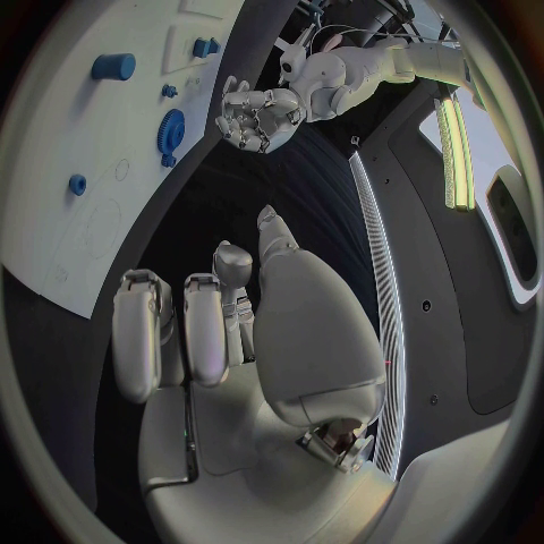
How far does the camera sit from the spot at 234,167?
85 centimeters
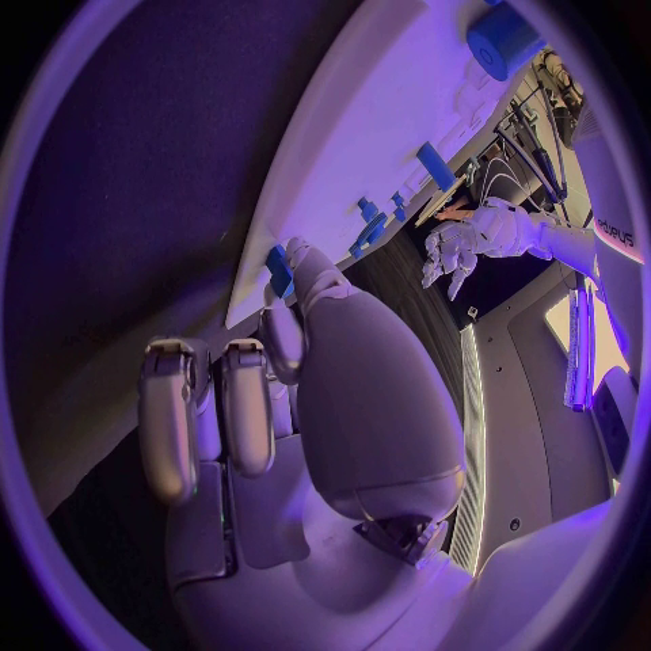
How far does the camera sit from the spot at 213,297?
13 centimeters
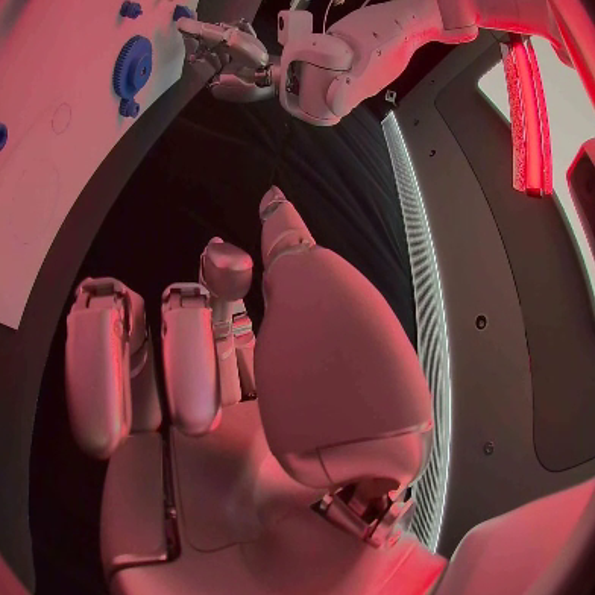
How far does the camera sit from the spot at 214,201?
65 centimeters
